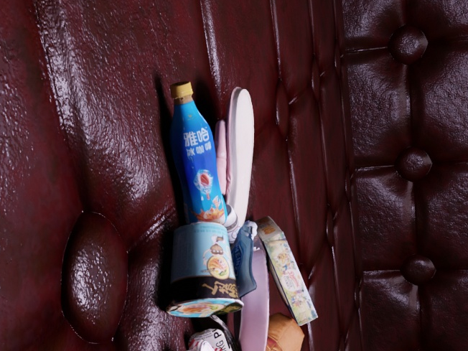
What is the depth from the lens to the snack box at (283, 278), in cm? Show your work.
Opposite edges: (262, 217), (307, 324)
Physical size across the line of sight ≈ 22.4 cm
Size in pixels = √((307 - 262)² + (324 - 217)²) = 116 px
Focal length ≈ 660 px
Distance from the camera = focal length · physical size / size in pixels = 660 · 22.4 / 116 = 127.4 cm
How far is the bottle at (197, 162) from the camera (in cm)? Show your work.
Opposite edges: (182, 81), (207, 222)
Physical size across the line of sight ≈ 21.0 cm
Size in pixels = √((207 - 182)² + (222 - 81)²) = 143 px
Distance from the camera = focal length · physical size / size in pixels = 660 · 21.0 / 143 = 96.9 cm
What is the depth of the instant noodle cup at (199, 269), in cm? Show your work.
Opposite edges: (204, 222), (204, 317)
Physical size across the line of sight ≈ 13.7 cm
Size in pixels = 317 - 222 = 95 px
Distance from the camera = focal length · physical size / size in pixels = 660 · 13.7 / 95 = 95.2 cm
